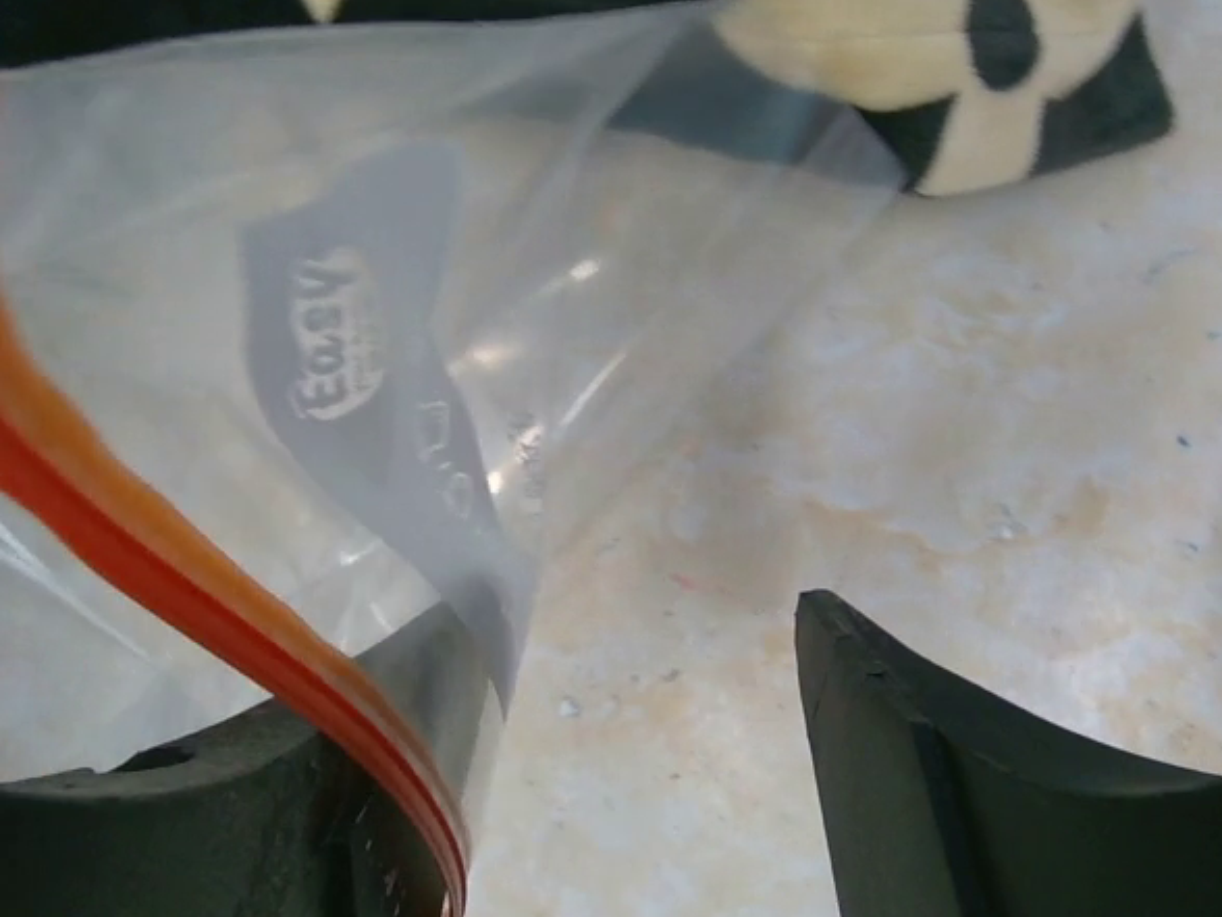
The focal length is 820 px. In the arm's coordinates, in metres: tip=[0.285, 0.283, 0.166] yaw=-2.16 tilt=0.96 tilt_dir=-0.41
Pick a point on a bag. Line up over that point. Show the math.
Bag: at (366, 300)
Going straight down, the gripper lands at: (750, 581)
Error right in the image ≈ -0.156 m
Error up in the image ≈ 0.112 m
Image right, in the arm's axes = (cos(yaw), sin(yaw)) = (cos(-2.16), sin(-2.16)) = (-0.556, -0.831)
Image up, in the arm's axes = (-sin(yaw), cos(yaw)) = (0.831, -0.556)
Move = error right × image right + error up × image up = -0.156 × (-0.556, -0.831) + 0.112 × (0.831, -0.556) = (0.180, 0.067) m
New position = tip + move = (0.285, 0.283) + (0.180, 0.067) = (0.465, 0.350) m
Distance to move = √(0.180² + 0.067²) = 0.192 m
Already lined up (within 0.02 m)? 0.192 ≥ 0.02, so no
